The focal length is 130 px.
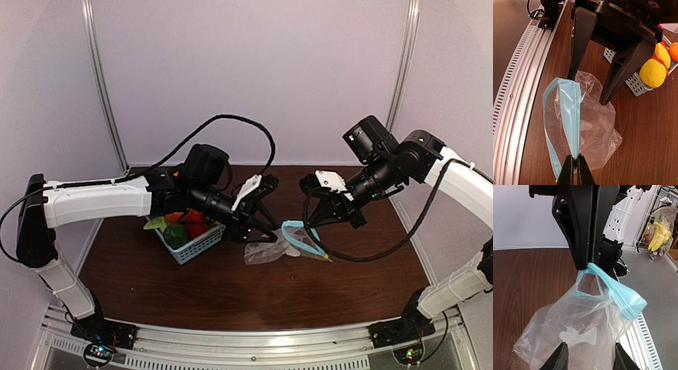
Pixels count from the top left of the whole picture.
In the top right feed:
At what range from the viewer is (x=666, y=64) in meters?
0.373

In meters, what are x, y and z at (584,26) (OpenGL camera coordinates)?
(0.000, 0.059, -0.107)

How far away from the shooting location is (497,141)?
300mm

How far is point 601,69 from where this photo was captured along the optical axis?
0.440m

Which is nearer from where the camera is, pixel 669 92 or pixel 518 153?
pixel 518 153

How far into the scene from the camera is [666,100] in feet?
1.453

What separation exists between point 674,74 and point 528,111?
604 mm

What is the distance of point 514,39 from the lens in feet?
1.418

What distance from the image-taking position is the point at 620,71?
127 mm

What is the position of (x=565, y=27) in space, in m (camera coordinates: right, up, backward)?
(-0.078, 0.268, -0.490)

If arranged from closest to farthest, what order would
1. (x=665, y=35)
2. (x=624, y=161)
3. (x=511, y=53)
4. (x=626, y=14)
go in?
1. (x=626, y=14)
2. (x=624, y=161)
3. (x=511, y=53)
4. (x=665, y=35)

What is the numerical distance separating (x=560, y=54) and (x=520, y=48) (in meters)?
0.156

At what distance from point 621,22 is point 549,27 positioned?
442 mm

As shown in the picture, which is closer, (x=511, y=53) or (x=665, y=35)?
(x=511, y=53)

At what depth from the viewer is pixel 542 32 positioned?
46.2 centimetres

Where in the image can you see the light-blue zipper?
[568,111]

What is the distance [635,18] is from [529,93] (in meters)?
0.349

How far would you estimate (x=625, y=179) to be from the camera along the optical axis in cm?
32.2
